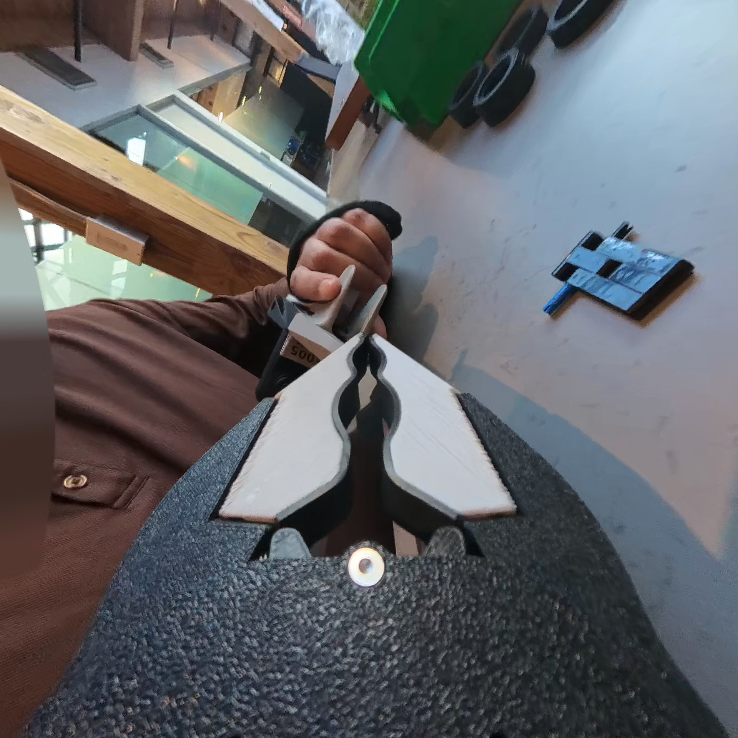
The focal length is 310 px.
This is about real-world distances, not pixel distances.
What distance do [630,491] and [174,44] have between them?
7.83 metres

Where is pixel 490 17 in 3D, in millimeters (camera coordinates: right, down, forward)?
(120, -347, 306)

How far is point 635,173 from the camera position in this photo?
0.15 meters

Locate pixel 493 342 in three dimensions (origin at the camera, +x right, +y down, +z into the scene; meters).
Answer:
(0.074, -0.016, 0.183)

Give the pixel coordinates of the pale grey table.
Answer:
(599, 419)

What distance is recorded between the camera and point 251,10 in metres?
3.66

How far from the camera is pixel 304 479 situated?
7.1 centimetres

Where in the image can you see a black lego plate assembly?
(619, 275)

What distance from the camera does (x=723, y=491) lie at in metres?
0.09

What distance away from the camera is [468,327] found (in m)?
0.21

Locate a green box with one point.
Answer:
(431, 52)

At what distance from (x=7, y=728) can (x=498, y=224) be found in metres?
0.40

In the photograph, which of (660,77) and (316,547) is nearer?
(660,77)

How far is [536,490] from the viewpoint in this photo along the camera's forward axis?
2.71 inches

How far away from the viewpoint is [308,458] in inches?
2.98

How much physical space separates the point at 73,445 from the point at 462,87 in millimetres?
478

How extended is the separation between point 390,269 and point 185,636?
0.25 m

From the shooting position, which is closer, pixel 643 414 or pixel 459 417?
pixel 459 417

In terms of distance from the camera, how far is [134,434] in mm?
278

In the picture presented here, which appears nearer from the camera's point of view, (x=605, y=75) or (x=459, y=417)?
(x=459, y=417)
